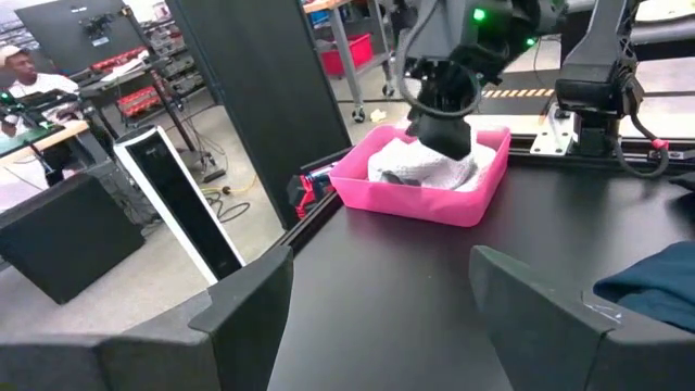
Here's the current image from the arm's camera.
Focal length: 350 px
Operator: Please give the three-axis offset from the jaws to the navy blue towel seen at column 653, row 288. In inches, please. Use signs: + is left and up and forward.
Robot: (-10.1, -4.8, +6.5)
